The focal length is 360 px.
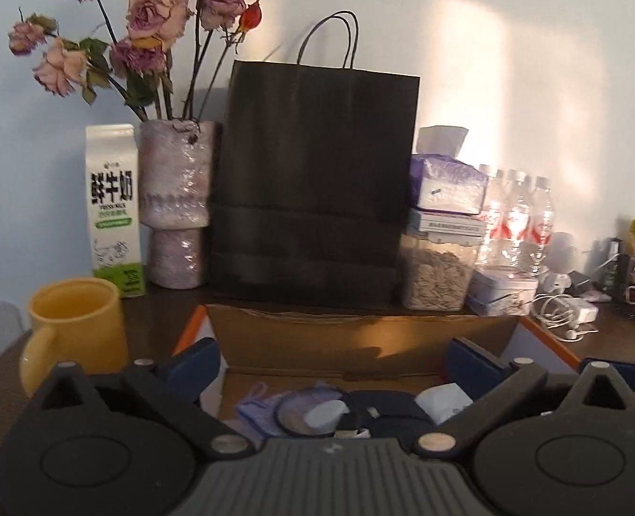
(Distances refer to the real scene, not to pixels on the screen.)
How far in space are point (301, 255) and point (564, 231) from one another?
516mm

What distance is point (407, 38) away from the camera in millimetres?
491

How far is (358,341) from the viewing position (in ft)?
1.069

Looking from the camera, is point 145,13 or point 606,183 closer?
point 145,13

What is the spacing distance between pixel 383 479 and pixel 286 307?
0.436 metres

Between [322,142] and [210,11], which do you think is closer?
[210,11]

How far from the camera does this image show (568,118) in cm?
53.2

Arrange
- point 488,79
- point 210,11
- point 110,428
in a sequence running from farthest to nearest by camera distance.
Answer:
point 488,79 → point 210,11 → point 110,428

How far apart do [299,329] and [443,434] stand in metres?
0.261

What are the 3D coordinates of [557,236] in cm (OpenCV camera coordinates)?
(45.6, -4.0, 56.4)

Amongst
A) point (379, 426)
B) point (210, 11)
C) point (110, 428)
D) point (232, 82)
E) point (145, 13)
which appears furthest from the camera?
point (232, 82)

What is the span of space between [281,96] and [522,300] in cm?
46.9

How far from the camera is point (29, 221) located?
0.562 metres

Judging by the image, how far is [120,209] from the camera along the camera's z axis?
0.407 metres

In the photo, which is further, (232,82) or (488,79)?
(488,79)

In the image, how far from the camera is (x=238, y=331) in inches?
12.29

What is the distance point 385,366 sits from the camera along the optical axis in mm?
338

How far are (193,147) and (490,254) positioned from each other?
500 millimetres

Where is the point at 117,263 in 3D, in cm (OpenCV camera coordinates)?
(-26.8, 0.8, 42.2)

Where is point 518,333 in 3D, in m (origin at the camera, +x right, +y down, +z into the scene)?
(0.214, 0.082, 0.330)

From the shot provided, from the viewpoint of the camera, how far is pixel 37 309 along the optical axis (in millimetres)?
247

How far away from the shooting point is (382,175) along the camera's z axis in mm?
448

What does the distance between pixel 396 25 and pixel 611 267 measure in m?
0.671
